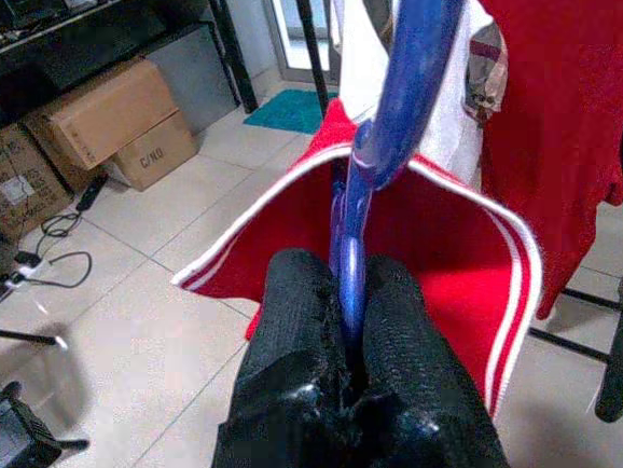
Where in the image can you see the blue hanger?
(396, 105)

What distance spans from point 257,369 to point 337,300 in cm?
1.9

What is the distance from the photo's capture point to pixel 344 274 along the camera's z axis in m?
0.08

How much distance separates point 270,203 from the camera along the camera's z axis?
101 mm

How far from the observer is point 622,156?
2.051 ft

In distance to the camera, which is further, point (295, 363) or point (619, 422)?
point (619, 422)

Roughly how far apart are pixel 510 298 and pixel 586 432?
95.5 cm

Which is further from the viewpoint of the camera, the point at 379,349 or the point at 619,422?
the point at 619,422

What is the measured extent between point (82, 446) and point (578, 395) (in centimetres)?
110.4

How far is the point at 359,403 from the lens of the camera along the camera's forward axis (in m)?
0.06

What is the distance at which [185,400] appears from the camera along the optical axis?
104.4 centimetres

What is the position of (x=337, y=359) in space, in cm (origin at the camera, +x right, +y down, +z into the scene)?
(0.4, 1.8, 6.2)

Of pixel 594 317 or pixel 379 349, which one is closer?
pixel 379 349

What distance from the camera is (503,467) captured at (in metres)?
0.06

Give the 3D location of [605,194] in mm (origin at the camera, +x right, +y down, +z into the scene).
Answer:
(438, -59, 658)

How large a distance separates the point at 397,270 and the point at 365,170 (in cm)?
2.4

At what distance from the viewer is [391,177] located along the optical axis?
65 millimetres

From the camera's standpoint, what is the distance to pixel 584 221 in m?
0.72
